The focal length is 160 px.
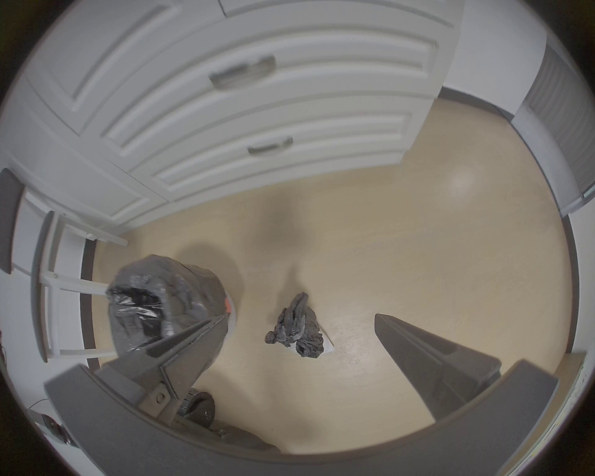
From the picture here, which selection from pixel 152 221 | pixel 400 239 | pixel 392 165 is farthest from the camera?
pixel 152 221

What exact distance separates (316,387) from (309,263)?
1.087 ft

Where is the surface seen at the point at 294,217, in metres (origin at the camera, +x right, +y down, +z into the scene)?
(-0.009, -0.060, 0.463)

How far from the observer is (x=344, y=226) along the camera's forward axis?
43.5 cm

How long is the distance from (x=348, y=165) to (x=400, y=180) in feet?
0.603

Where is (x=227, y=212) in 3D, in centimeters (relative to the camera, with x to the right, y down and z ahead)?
(-23.2, -8.6, 50.4)

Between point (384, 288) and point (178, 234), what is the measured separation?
2.274 ft

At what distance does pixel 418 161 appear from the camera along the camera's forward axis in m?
0.466

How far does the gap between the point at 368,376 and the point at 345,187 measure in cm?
53.4

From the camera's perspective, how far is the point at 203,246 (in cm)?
48.6

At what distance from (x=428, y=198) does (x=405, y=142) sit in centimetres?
19.3

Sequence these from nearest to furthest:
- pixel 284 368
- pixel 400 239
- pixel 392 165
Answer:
pixel 284 368
pixel 400 239
pixel 392 165

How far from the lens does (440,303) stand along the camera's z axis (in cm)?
33.3

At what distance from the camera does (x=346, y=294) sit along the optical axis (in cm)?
38.2

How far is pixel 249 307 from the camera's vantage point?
406 millimetres

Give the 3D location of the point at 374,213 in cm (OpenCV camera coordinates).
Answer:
(22.2, -7.4, 43.4)

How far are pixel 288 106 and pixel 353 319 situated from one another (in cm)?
49.3

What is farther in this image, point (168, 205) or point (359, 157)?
point (168, 205)

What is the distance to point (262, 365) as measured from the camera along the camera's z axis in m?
0.354

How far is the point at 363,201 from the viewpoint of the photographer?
0.449 metres

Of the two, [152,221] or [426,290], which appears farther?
[152,221]

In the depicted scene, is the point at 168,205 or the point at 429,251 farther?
the point at 168,205

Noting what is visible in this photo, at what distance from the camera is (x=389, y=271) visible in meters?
0.383
